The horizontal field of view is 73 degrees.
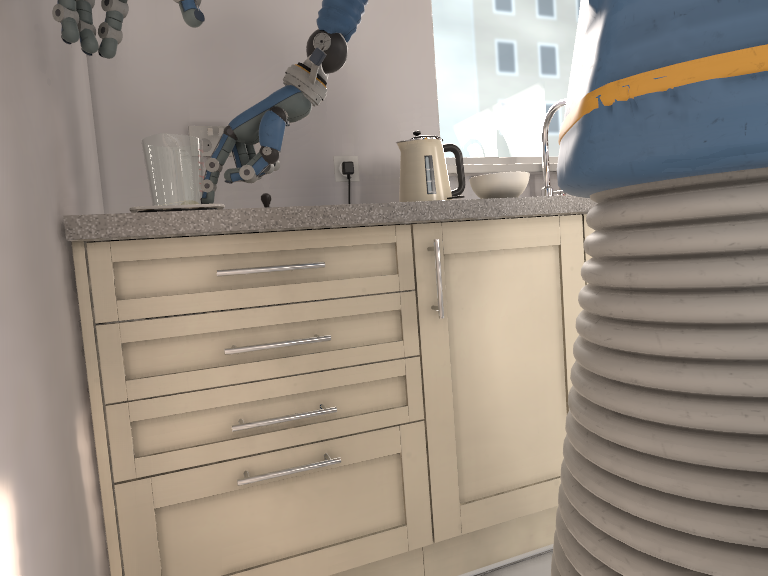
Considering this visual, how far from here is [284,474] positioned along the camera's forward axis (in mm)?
995

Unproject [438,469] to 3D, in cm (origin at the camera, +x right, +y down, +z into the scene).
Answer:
(12.2, 40.6, 116.6)

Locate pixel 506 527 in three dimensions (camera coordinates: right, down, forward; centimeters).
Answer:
(31.0, 60.5, 131.8)

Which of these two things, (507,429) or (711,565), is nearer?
(711,565)

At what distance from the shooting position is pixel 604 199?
25.35 inches

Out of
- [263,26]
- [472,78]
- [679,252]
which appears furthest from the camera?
[472,78]

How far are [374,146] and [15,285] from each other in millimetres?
1245

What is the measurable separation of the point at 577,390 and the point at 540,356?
0.608m

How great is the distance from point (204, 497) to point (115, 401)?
0.816ft

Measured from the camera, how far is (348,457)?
1.087m

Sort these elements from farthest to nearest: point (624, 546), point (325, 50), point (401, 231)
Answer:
point (401, 231) > point (325, 50) > point (624, 546)

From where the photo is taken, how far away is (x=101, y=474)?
92.0 cm

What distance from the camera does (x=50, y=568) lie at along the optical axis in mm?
624

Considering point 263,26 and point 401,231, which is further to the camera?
point 263,26

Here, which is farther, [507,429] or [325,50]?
[507,429]

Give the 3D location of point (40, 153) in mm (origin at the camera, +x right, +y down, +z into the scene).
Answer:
(-516, -202, 783)

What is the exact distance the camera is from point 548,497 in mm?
1281

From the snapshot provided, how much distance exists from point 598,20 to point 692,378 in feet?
1.229

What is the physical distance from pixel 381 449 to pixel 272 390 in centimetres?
27.3

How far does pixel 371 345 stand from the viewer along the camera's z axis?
1095 millimetres

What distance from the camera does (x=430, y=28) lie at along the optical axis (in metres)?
1.746

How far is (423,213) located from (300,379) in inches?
16.58

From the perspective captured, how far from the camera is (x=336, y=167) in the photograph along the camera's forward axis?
164.8 centimetres
